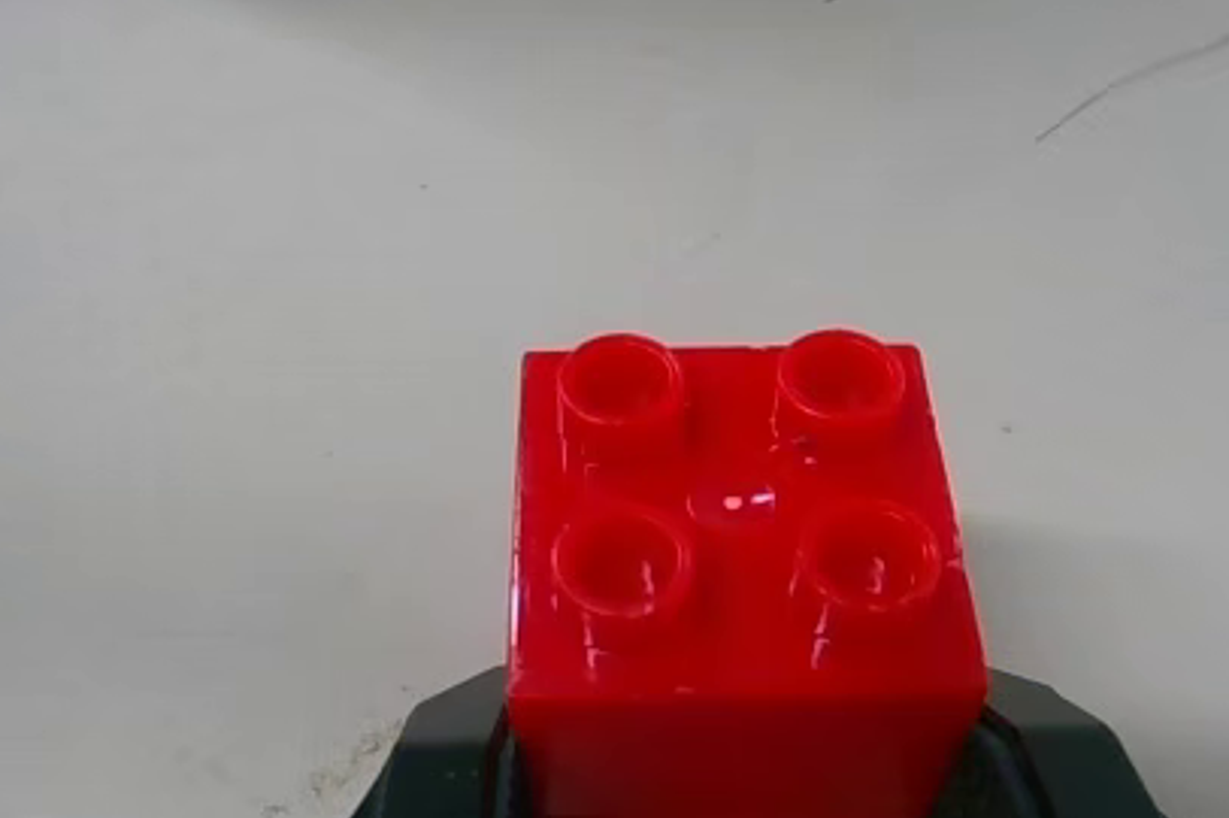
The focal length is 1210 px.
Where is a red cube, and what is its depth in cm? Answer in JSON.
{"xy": [749, 671], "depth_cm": 7.5}
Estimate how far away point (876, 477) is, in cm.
8.2
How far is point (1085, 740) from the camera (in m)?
0.075
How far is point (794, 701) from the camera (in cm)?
7.4
